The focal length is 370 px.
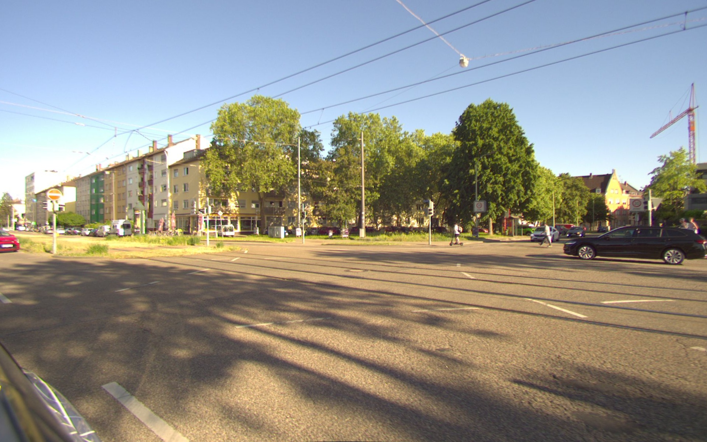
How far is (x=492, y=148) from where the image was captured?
136 feet

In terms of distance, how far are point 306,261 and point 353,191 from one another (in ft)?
94.7

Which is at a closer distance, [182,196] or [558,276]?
[558,276]

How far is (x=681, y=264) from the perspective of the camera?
45.2 ft

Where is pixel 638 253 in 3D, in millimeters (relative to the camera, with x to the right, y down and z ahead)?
(11572, 1291, 14623)

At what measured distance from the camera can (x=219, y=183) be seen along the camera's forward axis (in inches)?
2244

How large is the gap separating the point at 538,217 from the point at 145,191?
237 ft

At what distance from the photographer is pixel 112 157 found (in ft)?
71.1

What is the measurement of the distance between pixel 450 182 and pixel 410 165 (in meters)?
12.4

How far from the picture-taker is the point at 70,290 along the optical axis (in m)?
8.47

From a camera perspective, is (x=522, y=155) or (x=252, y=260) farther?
(x=522, y=155)

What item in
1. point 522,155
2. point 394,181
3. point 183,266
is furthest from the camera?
point 394,181

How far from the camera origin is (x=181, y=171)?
65415 mm

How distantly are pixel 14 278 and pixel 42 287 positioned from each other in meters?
3.19

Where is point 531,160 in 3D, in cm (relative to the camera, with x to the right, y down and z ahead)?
(2207, -691, 4415)

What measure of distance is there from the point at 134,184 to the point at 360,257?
78414 mm

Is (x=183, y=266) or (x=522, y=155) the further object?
(x=522, y=155)

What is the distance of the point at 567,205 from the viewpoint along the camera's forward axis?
73611 mm

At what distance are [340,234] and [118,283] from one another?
3615 cm

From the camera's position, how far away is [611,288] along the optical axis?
26.1ft

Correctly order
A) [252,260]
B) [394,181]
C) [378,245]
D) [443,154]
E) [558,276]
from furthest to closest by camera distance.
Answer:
[443,154], [394,181], [378,245], [252,260], [558,276]

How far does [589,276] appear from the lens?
33.0 feet

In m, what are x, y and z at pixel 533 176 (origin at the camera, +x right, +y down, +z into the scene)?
(21.68, -4.85, 42.92)
